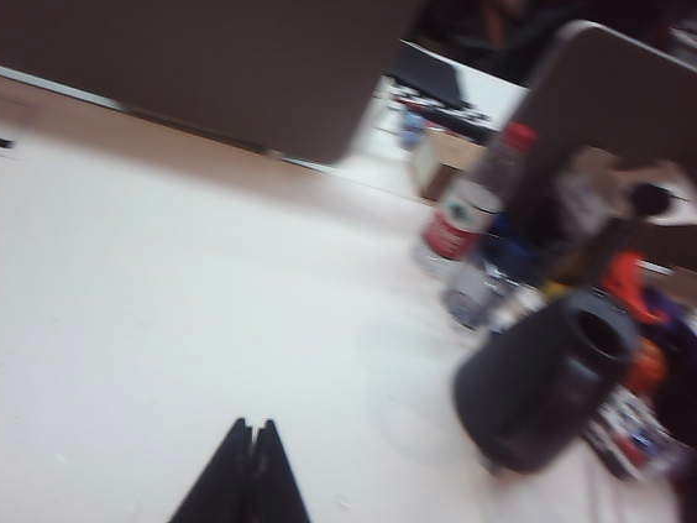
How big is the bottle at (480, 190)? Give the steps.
Physical size ≈ 22.6 cm
Opposite edges: (428, 264), (526, 125)
Size in pixels = √((526 - 428)² + (264 - 125)²) = 170 px
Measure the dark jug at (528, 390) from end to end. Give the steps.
Physical size ≈ 20.6 cm
Opposite edges: (475, 442), (618, 306)
Size in pixels = √((618 - 475)² + (442 - 306)²) = 197 px
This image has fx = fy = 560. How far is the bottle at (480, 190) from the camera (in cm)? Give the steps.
Distance = focal length · physical size / size in pixels = 560 · 22.6 / 170 = 74.4 cm
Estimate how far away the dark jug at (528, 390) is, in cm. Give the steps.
Distance = focal length · physical size / size in pixels = 560 · 20.6 / 197 = 58.6 cm
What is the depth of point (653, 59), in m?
0.789
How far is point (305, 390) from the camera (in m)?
0.570
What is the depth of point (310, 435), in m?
0.534
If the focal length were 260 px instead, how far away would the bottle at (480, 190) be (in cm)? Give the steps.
Distance = focal length · physical size / size in pixels = 260 · 22.6 / 170 = 34.6 cm
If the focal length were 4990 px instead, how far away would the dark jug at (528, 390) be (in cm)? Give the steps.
Distance = focal length · physical size / size in pixels = 4990 · 20.6 / 197 = 521.8 cm
